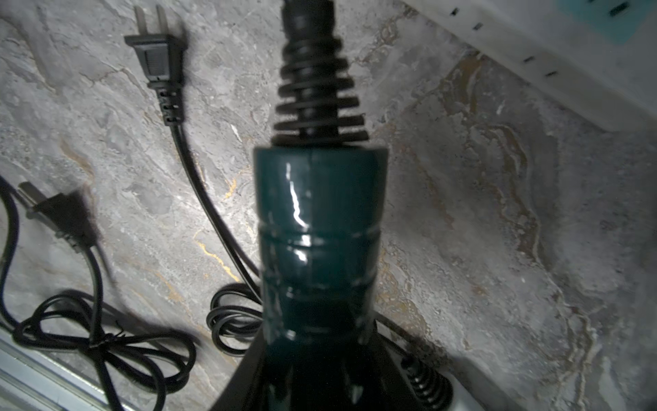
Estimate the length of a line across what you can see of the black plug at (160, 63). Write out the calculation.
Real size ≈ 2.4 cm
Edge pixels: (144, 71), (183, 53)
Size in the image = √((183 − 144)² + (71 − 53)²) = 43 px
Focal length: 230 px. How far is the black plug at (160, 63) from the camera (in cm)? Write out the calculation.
Distance from the camera = focal length × real size / size in the image = 230 × 2.4 / 43 = 12.8 cm
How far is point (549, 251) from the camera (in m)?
0.145
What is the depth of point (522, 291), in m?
0.152
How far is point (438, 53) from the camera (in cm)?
13.1
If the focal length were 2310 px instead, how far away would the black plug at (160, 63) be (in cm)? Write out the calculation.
Distance from the camera = focal length × real size / size in the image = 2310 × 2.4 / 43 = 128.9 cm
